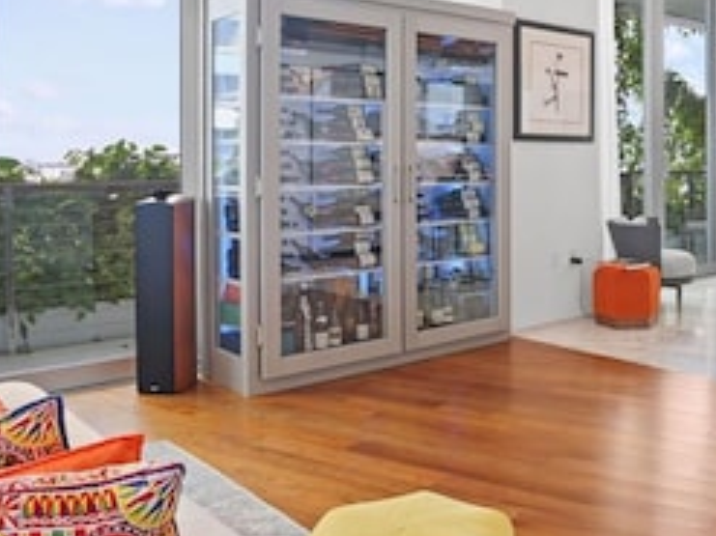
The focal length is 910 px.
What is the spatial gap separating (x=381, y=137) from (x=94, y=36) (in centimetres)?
153

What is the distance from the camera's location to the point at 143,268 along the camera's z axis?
15.9 feet

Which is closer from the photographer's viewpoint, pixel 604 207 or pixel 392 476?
pixel 392 476

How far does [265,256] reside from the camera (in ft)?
15.5

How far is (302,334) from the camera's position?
4.97 meters

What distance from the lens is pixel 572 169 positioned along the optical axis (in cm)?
640

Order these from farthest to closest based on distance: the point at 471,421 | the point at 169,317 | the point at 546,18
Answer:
the point at 546,18, the point at 169,317, the point at 471,421

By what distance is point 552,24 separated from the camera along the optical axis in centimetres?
613

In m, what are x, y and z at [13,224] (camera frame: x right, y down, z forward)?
(-1.58, -0.23, 4.76)

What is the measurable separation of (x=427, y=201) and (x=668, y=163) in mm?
3207

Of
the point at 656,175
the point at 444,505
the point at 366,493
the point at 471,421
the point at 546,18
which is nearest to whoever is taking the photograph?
the point at 444,505

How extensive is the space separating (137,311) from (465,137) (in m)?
2.13

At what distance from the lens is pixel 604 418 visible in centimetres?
397

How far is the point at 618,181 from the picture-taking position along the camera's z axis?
23.3 ft

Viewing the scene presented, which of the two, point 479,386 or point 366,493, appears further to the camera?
point 479,386

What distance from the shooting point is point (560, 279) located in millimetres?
6379

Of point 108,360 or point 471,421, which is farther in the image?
point 108,360

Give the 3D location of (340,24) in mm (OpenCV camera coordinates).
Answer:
(-78, -1311, 4896)

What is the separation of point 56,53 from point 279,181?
1.23 m

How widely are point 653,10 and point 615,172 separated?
1549 mm

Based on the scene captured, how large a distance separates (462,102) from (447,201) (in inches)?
24.6

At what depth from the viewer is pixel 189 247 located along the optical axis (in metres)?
4.91

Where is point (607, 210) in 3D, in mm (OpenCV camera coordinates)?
(1978, -455, 6993)
